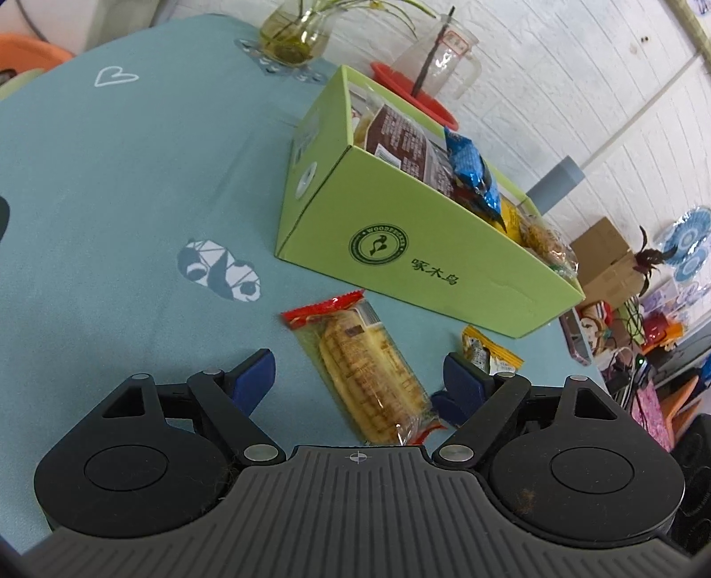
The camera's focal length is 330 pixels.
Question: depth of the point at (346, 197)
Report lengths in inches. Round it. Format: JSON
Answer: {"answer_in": 7}

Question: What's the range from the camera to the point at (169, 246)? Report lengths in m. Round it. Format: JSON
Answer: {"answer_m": 0.16}

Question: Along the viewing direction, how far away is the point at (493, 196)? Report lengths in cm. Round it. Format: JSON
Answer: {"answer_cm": 25}

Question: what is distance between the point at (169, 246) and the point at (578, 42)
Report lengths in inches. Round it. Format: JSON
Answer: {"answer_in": 32}

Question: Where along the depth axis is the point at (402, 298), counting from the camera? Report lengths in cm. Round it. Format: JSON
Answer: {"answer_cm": 25}

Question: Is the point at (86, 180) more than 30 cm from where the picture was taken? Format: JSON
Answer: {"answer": false}

